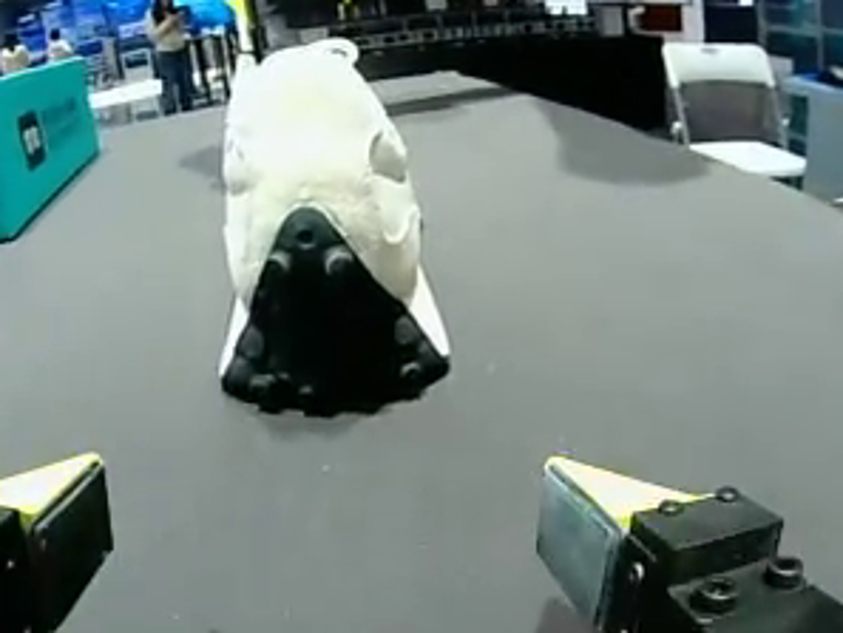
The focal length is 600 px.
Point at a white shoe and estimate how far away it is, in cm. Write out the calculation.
Location: (336, 327)
Endpoints: (333, 41), (333, 410)
Apparent size = 410 - 41 = 369 px
Physical size ~ 13.4 cm
Depth = focal length * physical size / apparent size = 600 * 13.4 / 369 = 21.8 cm
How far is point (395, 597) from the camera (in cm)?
13.8
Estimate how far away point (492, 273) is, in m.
0.309
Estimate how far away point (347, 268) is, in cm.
19.2
